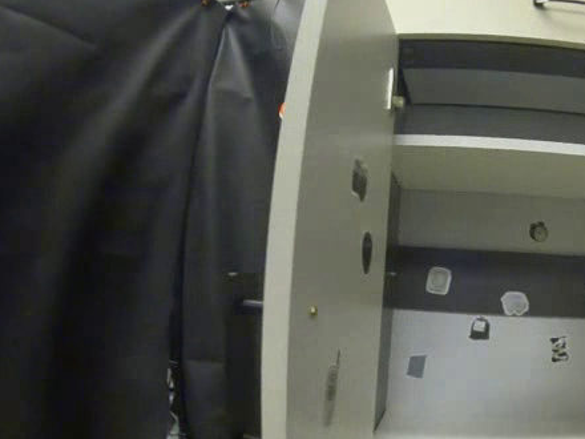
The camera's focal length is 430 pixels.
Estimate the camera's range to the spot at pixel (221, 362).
76.8 cm

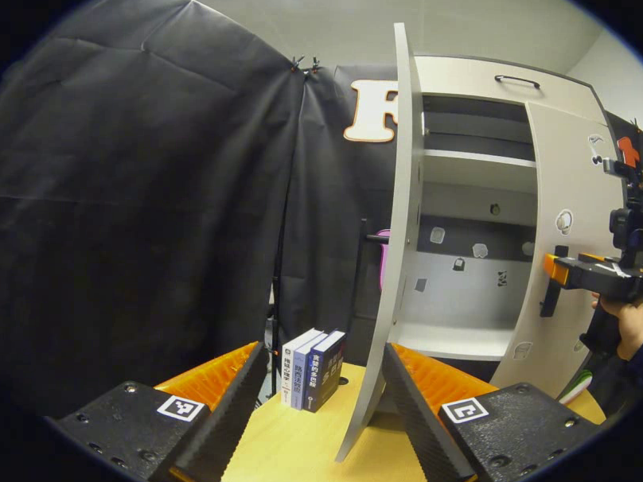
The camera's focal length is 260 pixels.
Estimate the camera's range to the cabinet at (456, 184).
62.2 cm

